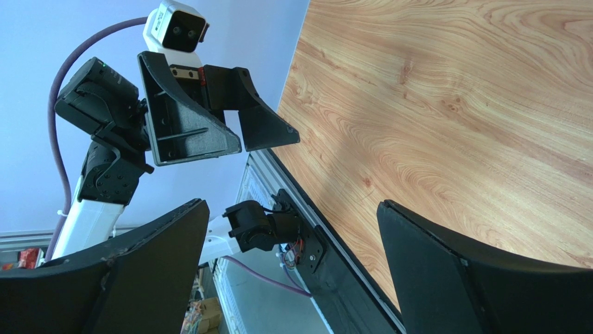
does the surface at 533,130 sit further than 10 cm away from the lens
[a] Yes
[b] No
a
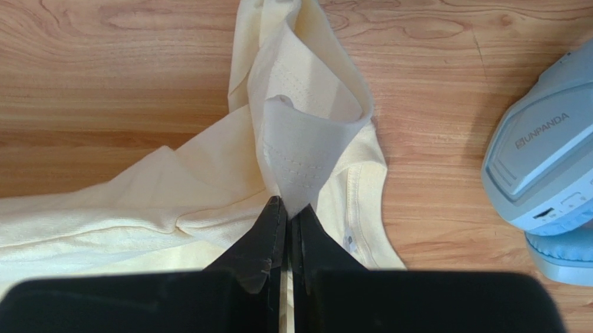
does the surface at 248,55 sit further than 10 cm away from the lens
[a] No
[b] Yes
b
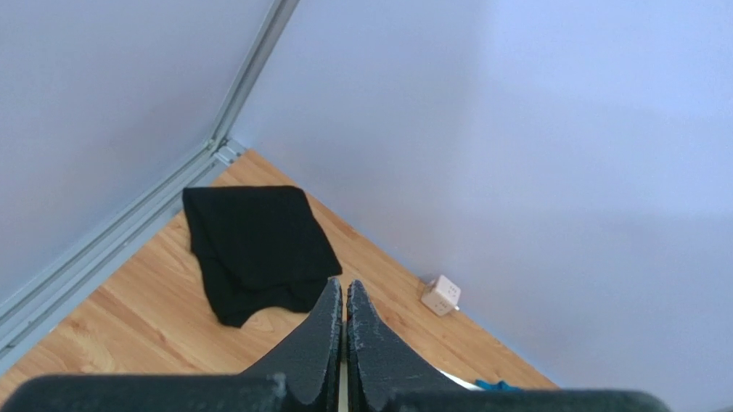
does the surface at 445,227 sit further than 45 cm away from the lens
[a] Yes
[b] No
a
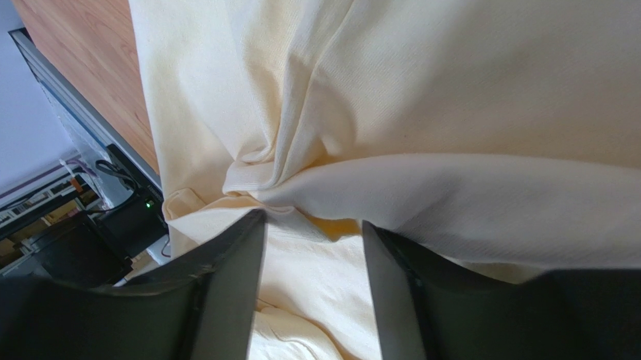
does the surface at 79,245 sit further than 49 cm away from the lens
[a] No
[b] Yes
a
